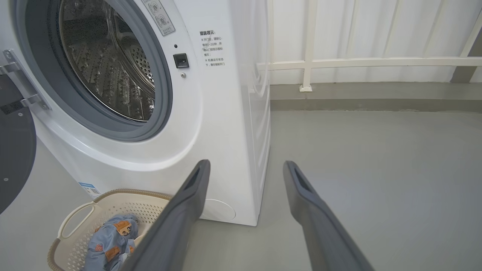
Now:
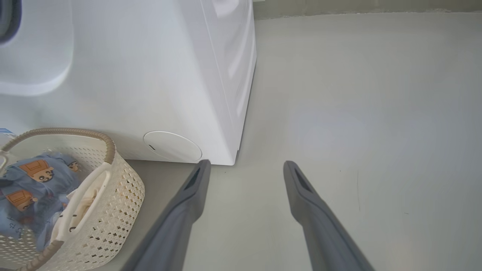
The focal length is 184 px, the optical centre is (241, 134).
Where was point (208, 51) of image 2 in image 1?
[252, 159]
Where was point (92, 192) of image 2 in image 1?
hidden
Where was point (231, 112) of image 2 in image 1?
[257, 188]
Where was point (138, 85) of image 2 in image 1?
[211, 173]
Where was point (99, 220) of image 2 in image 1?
hidden
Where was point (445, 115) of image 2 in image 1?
[411, 197]
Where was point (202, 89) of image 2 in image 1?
[248, 179]
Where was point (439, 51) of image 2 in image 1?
[408, 145]
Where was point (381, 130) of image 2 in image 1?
[363, 206]
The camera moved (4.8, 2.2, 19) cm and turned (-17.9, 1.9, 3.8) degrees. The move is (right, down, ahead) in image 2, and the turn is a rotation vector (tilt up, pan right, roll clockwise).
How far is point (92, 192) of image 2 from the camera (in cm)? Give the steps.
Match in image 1: hidden, so can't triangulate
Estimated depth: about 25.1 cm
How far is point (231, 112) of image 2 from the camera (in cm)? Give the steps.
Match in image 1: (257, 188)
Lens distortion: small
Corrected for the turn = (257, 188) rotated by (17.9, -1.9, -3.8) degrees = (252, 128)
Disparity in x = 252 - 231 = 21 px
Pixels from centre = 252 - 241 = 11 px
Depth = (focal length * move right - pixels from centre * move ahead) / disparity = (184 * 4.8 - 11 * 19) / 21 = (883.2 - 209) / 21 = 674.2 / 21 = 32.1 cm
